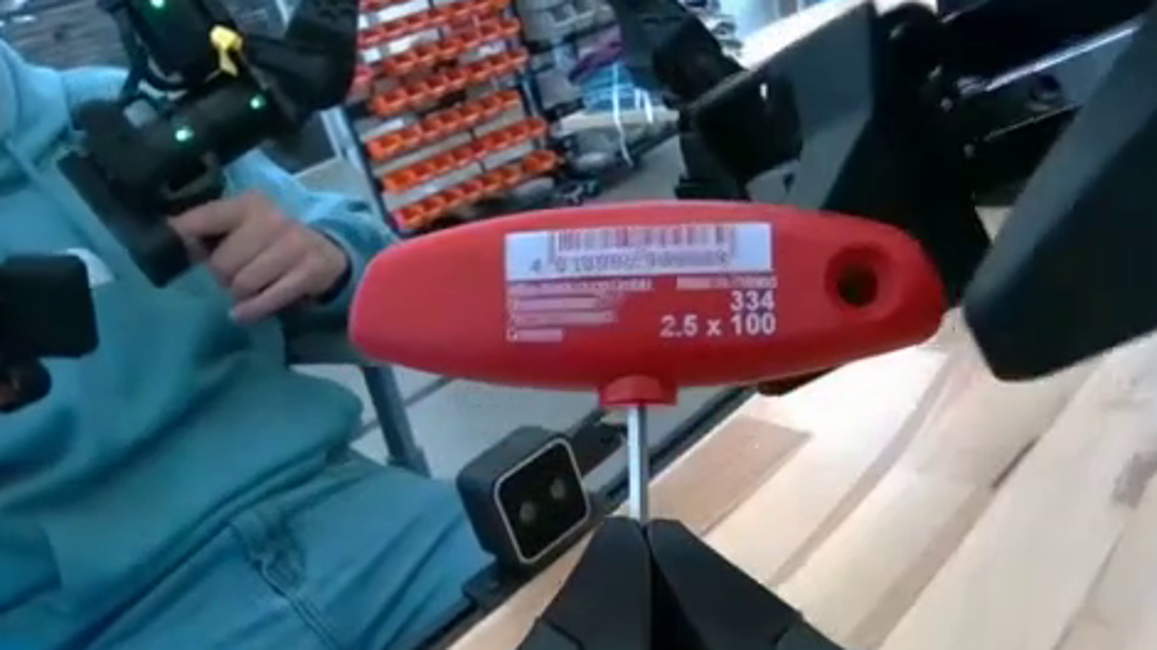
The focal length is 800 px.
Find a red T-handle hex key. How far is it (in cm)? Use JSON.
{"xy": [651, 286], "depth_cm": 10.2}
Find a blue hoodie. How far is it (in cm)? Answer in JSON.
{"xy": [144, 466], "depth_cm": 60.6}
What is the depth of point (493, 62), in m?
3.133
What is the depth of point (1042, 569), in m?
0.282
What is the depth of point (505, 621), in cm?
33.3
